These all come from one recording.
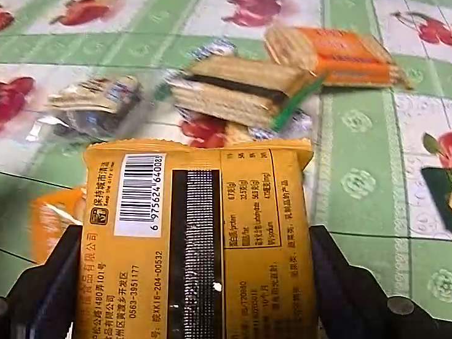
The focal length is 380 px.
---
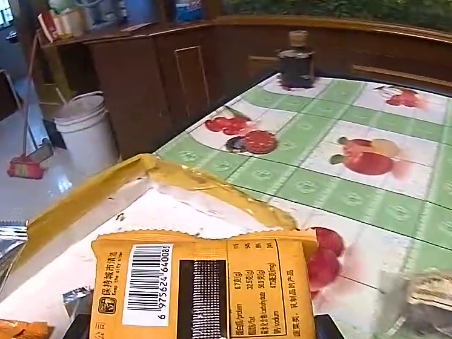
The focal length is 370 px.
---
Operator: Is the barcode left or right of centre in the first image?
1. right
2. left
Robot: 2. left
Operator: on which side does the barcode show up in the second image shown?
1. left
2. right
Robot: 1. left
